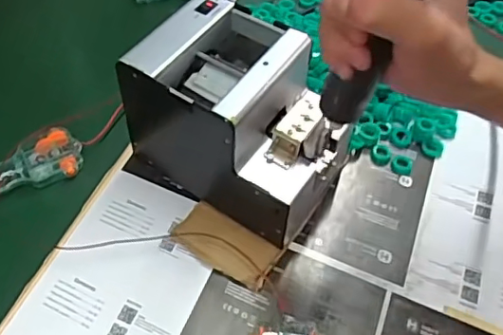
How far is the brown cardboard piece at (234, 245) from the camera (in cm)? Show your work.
Edges: (184, 219), (269, 272)
Physical size: about 9.4 cm
Apparent size = sqrt((269 - 184)^2 + (272 - 219)^2) = 100 px
Focal length: about 540 px
Depth = focal length * physical size / apparent size = 540 * 9.4 / 100 = 50.8 cm
